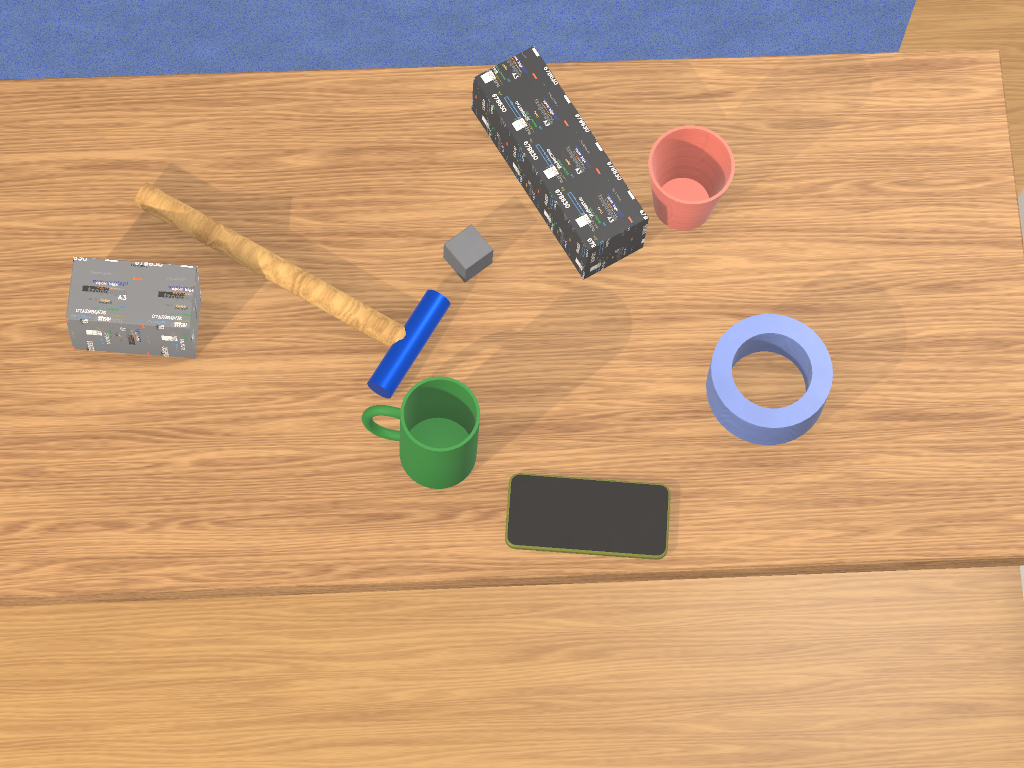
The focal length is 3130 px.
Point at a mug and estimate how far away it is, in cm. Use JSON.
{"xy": [433, 431], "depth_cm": 295.0}
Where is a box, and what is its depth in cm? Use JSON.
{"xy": [559, 162], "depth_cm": 298.0}
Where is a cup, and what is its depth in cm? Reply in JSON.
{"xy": [689, 175], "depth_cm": 304.9}
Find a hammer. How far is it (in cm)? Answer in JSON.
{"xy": [310, 288], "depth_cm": 297.4}
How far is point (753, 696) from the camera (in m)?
3.497
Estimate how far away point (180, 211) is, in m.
2.996
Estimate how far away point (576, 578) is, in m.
2.921
